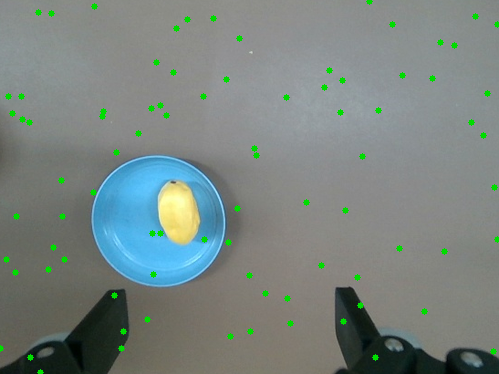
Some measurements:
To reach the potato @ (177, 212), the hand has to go left.
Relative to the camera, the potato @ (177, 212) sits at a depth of 47.5 cm.
